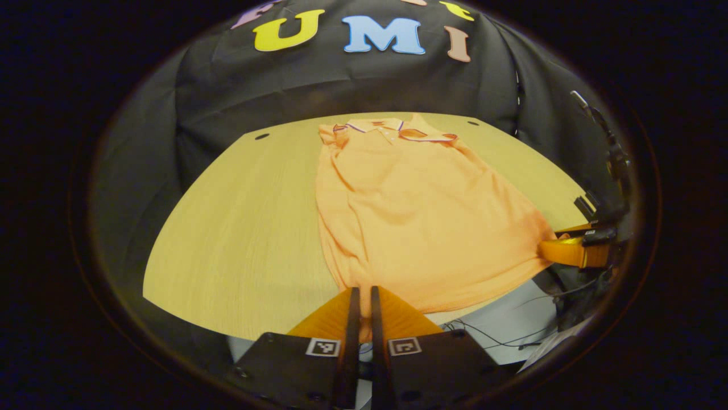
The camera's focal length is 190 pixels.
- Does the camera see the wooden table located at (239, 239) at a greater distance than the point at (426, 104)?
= Nope.
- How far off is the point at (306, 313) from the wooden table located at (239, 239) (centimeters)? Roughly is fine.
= 15
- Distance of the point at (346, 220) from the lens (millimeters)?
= 218
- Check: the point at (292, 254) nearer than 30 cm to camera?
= Yep.
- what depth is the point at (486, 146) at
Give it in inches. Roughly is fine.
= 16
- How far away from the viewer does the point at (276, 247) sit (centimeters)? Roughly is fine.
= 19
